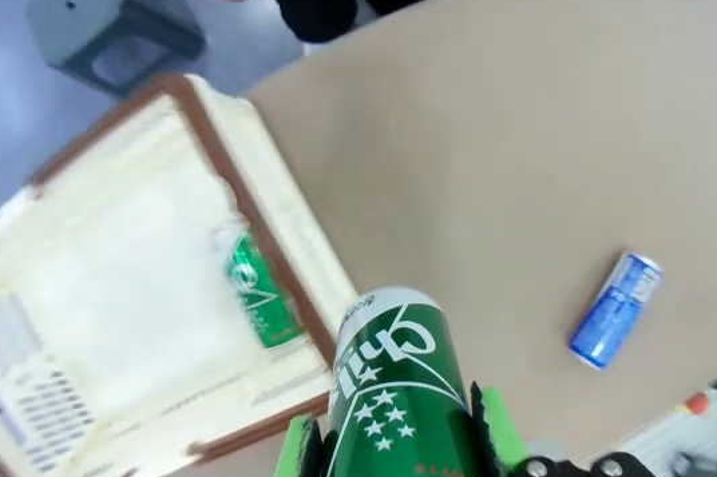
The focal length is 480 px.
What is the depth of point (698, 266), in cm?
52.8
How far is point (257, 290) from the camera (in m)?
0.469
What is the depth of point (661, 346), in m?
0.558
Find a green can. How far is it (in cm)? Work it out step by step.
Position in the image: (268, 307)
Edge pixels: (228, 226), (285, 341)
Span in pixels = √((285 - 228)² + (341 - 226)²) = 128 px
Actual span ≈ 13.0 cm
Distance = focal length × actual span / span in pixels = 480 × 13.0 / 128 = 48.8 cm
